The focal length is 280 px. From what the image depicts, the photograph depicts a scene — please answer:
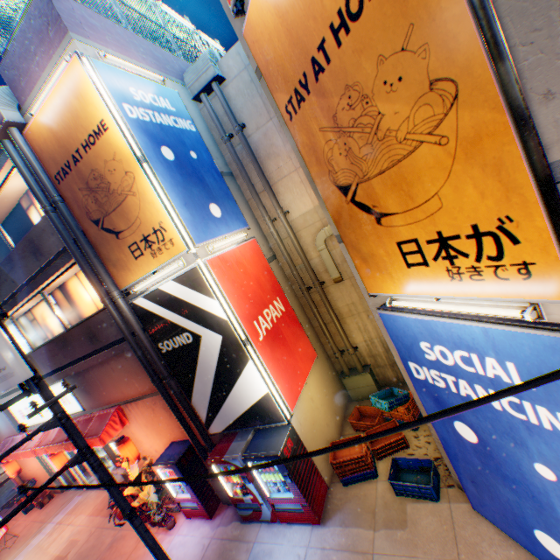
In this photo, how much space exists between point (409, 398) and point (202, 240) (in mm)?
6837

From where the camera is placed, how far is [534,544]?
4.18 metres

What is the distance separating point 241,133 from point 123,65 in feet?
10.3

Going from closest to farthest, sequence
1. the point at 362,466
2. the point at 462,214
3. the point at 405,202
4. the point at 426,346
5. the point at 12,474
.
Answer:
the point at 462,214
the point at 405,202
the point at 426,346
the point at 362,466
the point at 12,474

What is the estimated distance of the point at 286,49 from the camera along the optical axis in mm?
3451

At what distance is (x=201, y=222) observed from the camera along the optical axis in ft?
22.1

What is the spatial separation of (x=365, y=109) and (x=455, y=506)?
285 inches

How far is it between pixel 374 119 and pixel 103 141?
5760 millimetres

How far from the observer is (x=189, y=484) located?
7.92m

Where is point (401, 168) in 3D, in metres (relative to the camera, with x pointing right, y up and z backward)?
(1.26, 1.16, -2.91)

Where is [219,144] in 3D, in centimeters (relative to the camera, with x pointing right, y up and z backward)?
(-195, 433, -896)

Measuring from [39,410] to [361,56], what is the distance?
7873 mm

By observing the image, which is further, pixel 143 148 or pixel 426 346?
pixel 143 148

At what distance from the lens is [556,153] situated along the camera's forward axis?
79.0 inches

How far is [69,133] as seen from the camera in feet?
20.3

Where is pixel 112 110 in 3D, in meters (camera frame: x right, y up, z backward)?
(-3.39, 3.43, -5.67)

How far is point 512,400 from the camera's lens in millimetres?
3174

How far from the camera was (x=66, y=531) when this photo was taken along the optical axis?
36.1ft

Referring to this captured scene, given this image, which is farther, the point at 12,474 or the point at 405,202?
the point at 12,474

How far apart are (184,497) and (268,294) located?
255 inches

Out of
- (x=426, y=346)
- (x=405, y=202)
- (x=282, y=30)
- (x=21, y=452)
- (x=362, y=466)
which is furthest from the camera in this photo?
(x=21, y=452)

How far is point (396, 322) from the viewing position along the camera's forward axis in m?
4.34

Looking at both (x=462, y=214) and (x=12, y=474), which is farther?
(x=12, y=474)
